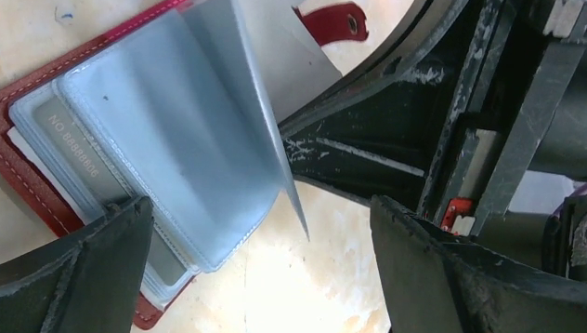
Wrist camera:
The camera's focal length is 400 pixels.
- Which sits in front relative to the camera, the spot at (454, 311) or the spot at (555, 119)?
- Pretty sure it's the spot at (454, 311).
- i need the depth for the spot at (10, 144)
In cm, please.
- The depth is 12.3 cm.
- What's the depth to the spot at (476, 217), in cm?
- 15.6 cm, roughly.
